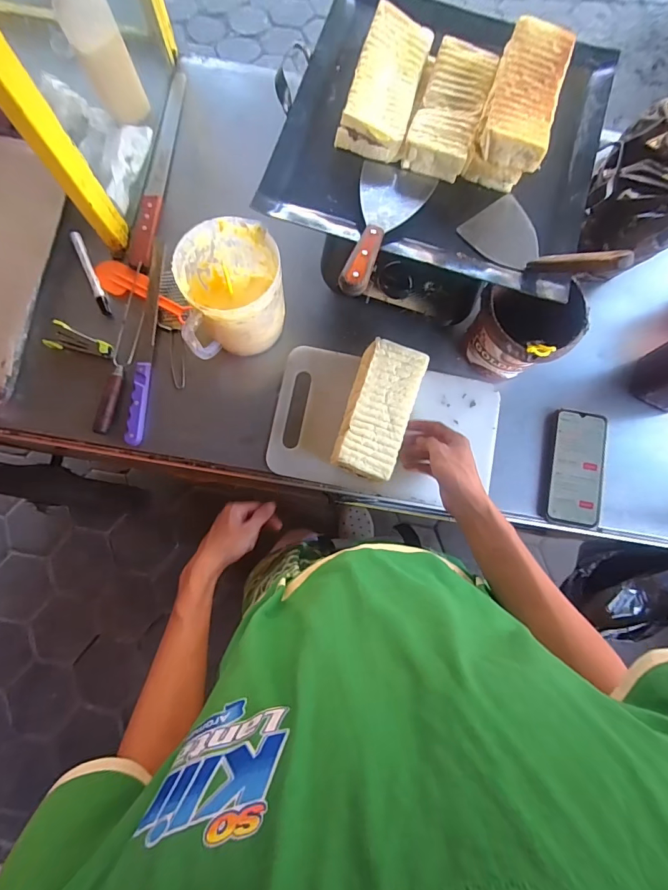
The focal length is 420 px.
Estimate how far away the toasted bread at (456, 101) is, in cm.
53.8
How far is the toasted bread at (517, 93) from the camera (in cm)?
52.3
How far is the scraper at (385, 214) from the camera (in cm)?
50.9
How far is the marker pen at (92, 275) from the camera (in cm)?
63.5
